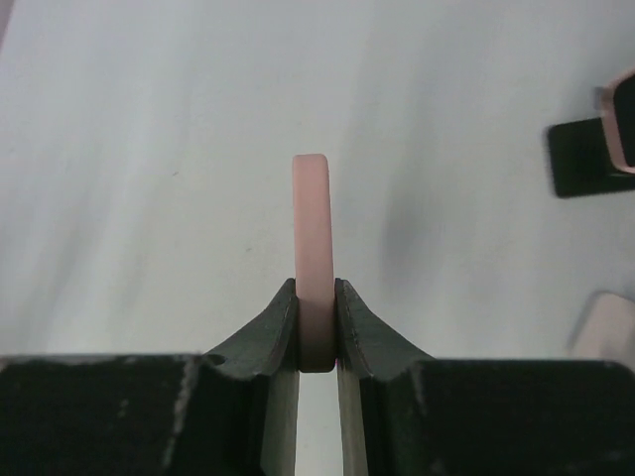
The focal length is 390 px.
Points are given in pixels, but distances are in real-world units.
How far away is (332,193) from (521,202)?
187mm

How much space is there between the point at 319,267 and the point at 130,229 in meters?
0.471

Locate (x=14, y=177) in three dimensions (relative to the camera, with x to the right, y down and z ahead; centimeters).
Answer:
(-49.1, -10.2, 61.1)

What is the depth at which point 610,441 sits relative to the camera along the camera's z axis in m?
0.030

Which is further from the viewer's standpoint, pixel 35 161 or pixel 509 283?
pixel 35 161

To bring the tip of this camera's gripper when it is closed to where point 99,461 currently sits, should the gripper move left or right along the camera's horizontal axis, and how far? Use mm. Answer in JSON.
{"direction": "left", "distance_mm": 16}

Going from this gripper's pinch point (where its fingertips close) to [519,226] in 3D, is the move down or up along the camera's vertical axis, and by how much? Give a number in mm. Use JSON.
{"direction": "up", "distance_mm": 30}

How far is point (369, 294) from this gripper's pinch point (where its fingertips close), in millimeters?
256

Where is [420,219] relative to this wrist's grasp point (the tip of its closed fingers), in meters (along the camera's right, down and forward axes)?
(0.100, -0.038, 0.241)

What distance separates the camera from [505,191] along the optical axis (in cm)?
36.7

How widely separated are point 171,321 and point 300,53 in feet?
1.193

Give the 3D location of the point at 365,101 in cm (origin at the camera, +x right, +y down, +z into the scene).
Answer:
(4.8, -15.4, 42.8)

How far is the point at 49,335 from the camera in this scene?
54.3 centimetres

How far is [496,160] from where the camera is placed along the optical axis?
37.3cm

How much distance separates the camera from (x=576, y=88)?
1.175 ft

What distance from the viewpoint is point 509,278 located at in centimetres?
35.6

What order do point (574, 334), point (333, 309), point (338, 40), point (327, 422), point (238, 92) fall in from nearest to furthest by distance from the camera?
point (333, 309), point (574, 334), point (327, 422), point (338, 40), point (238, 92)

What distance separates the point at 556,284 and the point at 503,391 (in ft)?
1.202

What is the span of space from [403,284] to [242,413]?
0.350 metres

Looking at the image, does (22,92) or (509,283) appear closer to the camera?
(509,283)

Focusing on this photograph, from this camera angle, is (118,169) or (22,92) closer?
(118,169)

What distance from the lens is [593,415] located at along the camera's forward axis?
0.031 metres

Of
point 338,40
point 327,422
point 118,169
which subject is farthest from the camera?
point 118,169

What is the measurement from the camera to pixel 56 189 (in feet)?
1.891

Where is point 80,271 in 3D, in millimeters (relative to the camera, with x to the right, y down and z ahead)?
(-338, 43, 539)

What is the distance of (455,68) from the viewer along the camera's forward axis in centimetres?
39.9

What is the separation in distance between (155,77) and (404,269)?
434 mm
